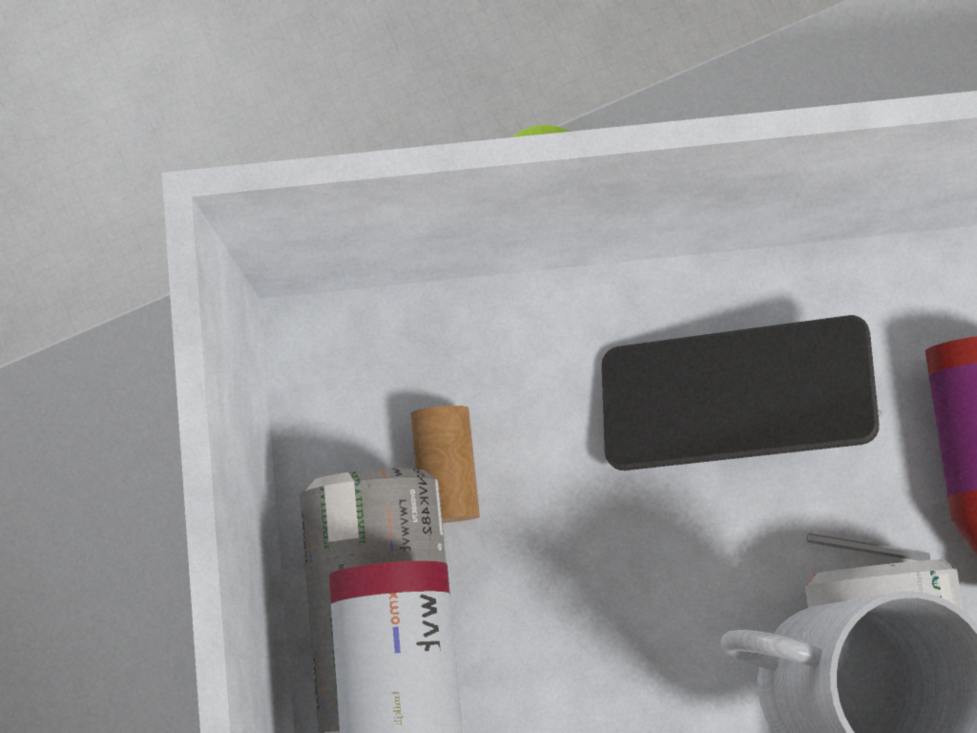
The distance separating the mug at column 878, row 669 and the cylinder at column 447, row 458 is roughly 10 inches.
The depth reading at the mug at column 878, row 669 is 33 inches.
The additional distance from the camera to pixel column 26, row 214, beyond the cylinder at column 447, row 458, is 33 inches.
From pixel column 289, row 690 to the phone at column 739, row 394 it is 12 inches.
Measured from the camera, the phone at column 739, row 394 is 36 inches away.
